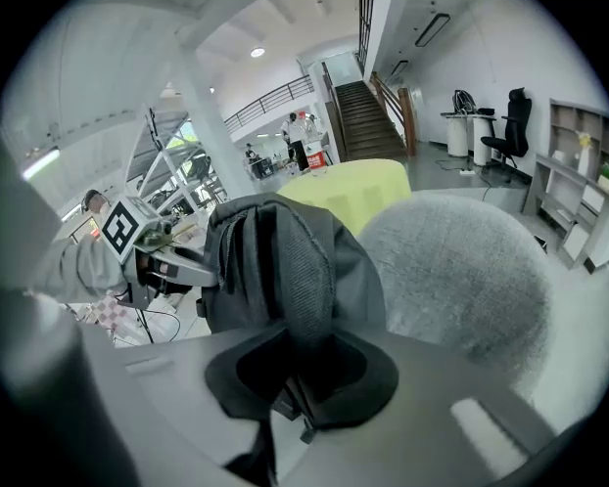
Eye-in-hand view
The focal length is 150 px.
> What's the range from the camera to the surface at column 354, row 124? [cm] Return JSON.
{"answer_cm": 311.3}
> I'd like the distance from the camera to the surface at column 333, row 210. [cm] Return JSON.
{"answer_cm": 45.3}
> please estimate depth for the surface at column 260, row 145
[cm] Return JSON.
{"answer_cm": 728.7}
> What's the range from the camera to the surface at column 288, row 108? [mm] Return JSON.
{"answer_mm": 5057}
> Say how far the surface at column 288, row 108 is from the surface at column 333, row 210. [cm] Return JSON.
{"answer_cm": 745.8}
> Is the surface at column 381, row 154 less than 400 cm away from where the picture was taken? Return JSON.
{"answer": true}
